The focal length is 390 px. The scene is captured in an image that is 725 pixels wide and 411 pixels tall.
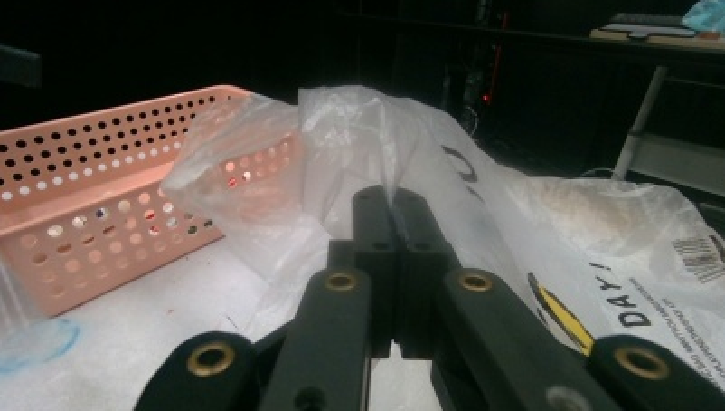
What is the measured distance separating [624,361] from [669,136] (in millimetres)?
1677

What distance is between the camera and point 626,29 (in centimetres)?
102.6

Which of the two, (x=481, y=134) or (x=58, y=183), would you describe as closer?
(x=58, y=183)

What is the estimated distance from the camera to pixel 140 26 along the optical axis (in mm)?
1001

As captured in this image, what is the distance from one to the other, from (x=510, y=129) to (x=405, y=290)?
200.7cm

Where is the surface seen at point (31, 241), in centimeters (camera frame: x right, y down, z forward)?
(-21.3, 2.3, 24.6)

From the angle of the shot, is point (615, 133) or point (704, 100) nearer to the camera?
point (704, 100)

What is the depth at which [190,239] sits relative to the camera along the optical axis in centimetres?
33.4

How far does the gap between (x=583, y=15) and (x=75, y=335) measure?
1961 mm

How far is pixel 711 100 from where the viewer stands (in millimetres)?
1266

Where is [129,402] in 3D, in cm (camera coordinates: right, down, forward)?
(-13.6, 11.5, 22.4)

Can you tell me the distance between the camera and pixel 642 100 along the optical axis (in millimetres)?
1372

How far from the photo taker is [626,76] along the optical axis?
4.611ft

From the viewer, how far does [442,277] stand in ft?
0.27

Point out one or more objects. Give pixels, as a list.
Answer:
- plastic bag [369, 143]

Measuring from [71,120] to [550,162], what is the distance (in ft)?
5.86

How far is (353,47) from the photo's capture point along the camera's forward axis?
1498mm

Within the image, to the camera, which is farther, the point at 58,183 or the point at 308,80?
the point at 308,80
